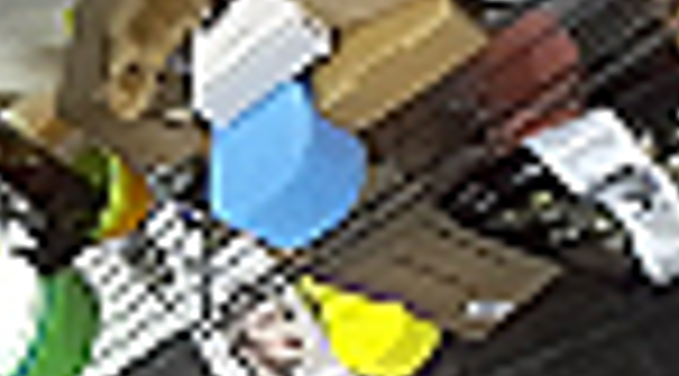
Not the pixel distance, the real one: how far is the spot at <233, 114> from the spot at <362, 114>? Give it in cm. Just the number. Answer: 10.4
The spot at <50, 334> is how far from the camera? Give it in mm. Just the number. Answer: 764
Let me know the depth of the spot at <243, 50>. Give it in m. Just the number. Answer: 0.601
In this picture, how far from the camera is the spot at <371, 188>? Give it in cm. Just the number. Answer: 65.7
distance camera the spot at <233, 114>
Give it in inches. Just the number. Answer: 24.8
